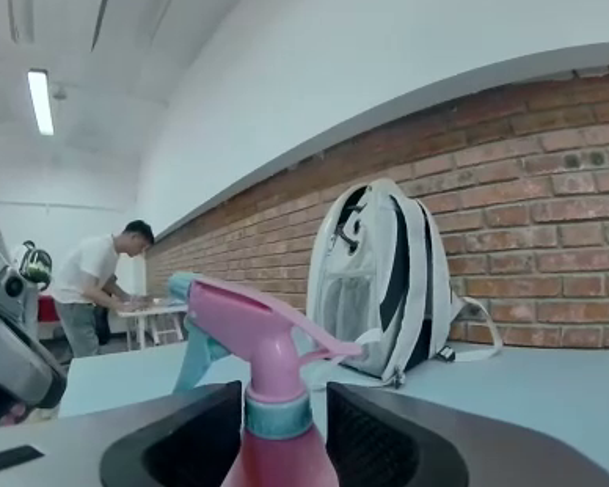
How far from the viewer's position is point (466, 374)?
0.366m

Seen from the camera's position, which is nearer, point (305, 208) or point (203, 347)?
point (203, 347)

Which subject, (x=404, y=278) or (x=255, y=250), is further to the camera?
(x=255, y=250)

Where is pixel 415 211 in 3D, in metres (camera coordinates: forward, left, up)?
(0.453, -0.218, 0.066)

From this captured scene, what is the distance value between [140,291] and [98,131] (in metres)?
2.490

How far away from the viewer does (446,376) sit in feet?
1.223

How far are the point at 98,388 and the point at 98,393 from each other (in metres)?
0.023

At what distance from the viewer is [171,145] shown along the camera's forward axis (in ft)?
6.597

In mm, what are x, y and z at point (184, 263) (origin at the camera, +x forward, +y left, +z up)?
(1947, 1069, -160)

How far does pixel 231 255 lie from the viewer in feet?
4.515

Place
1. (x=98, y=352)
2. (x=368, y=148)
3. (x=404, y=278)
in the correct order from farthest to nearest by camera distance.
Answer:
(x=98, y=352), (x=368, y=148), (x=404, y=278)

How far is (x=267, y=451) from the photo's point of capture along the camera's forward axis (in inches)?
3.21

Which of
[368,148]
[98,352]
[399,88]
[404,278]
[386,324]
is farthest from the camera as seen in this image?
[98,352]

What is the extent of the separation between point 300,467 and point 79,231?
4117 millimetres

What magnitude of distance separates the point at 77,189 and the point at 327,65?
3901 mm

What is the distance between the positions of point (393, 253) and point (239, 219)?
1.077m

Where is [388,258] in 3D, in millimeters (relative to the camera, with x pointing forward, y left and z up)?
(405, -147, -24)

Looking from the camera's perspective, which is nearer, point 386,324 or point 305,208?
point 386,324

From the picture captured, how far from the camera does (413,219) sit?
44.0 cm

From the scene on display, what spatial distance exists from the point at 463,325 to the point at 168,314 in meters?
1.661

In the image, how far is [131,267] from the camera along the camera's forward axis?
305.9 cm

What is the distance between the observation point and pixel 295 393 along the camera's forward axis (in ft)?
0.298

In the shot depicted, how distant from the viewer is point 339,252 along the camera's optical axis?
18.39 inches
